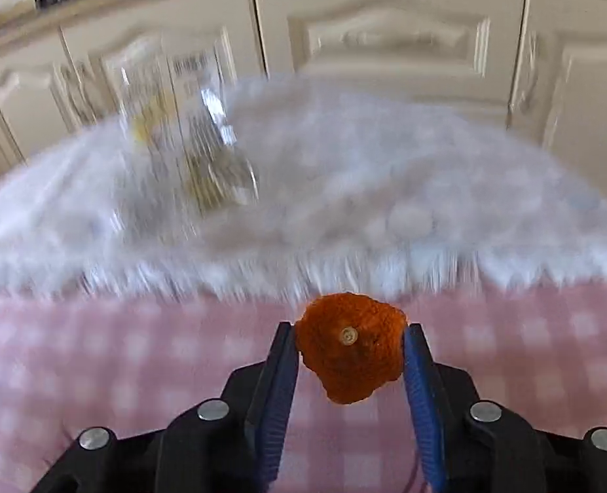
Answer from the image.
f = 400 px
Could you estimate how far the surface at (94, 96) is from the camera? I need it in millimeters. 696 mm
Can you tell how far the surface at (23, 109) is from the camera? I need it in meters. 0.744 m
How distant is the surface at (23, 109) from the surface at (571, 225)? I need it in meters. 1.032 m
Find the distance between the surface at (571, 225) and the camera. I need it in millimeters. 169 mm
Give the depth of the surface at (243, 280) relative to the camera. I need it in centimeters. 17.7 cm
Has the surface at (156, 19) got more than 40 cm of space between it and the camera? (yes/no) Yes
